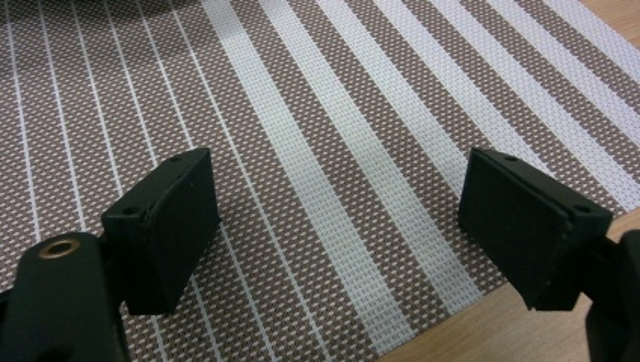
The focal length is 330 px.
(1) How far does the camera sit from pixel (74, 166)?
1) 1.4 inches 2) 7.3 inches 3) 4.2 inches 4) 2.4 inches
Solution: 3)
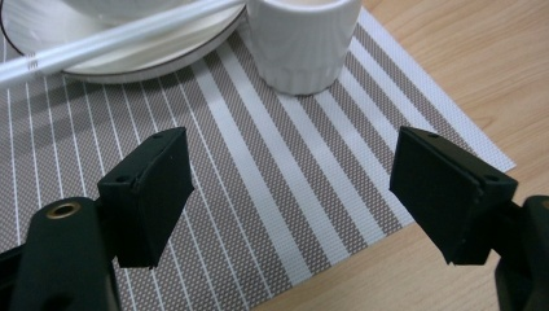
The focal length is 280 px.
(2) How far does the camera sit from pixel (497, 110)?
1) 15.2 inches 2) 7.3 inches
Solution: 2)
